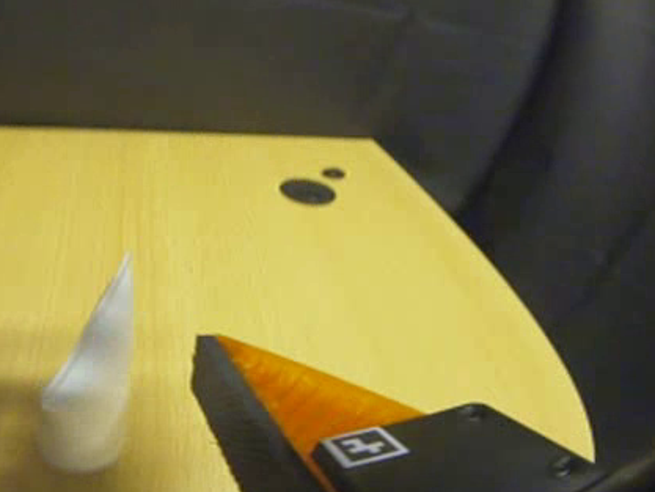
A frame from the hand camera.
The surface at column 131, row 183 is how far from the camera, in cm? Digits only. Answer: 39.7
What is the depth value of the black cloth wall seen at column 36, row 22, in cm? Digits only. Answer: 35.0
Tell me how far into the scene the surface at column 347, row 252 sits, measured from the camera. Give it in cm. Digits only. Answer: 42.0
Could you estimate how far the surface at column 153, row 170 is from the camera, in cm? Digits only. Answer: 42.7
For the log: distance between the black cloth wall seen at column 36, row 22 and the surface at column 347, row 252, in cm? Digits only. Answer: 38.8
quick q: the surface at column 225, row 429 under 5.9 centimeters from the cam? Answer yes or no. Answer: no
